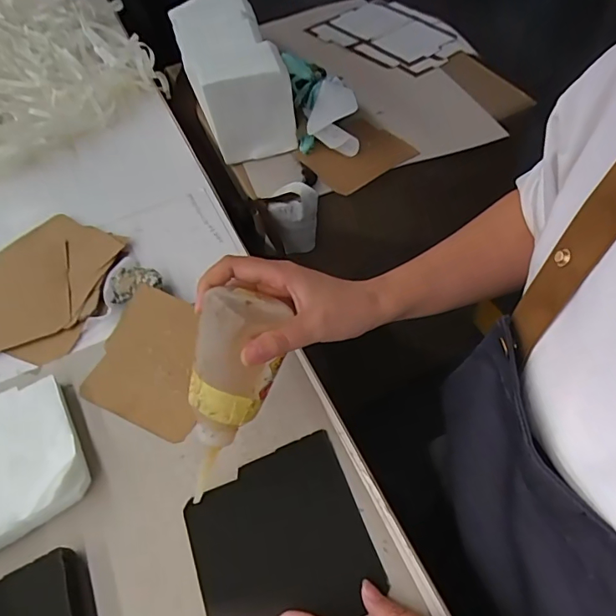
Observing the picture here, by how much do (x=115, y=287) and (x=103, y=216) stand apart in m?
0.365

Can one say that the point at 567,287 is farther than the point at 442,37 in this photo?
No

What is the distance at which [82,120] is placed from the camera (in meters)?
0.717

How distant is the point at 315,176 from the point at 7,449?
45.9 cm

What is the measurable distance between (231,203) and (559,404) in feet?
1.575

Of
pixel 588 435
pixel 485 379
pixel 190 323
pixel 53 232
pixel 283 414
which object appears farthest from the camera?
pixel 53 232

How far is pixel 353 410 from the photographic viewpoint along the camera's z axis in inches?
23.28

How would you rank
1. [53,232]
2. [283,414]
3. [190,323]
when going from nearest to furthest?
1. [283,414]
2. [190,323]
3. [53,232]

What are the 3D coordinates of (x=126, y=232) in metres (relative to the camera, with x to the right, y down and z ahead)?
(-0.220, -0.091, 0.585)

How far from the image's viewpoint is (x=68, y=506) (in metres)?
0.390

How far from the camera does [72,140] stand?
27.37 inches

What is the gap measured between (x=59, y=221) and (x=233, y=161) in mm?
234

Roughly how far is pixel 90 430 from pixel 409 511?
1.060 ft

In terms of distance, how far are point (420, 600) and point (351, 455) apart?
11.5 centimetres

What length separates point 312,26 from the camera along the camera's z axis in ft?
3.028

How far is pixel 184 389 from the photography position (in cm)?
44.4

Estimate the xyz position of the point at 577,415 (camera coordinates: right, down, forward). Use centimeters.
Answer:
(14.1, 5.7, 23.7)

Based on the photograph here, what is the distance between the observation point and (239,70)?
56.0cm

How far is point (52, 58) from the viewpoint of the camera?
75.3cm

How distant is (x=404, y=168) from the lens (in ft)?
2.076

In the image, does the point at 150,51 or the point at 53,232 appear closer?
the point at 53,232

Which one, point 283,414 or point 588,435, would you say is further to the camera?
point 283,414

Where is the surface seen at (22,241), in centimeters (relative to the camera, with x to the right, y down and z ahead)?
(-33.0, -7.7, 56.4)
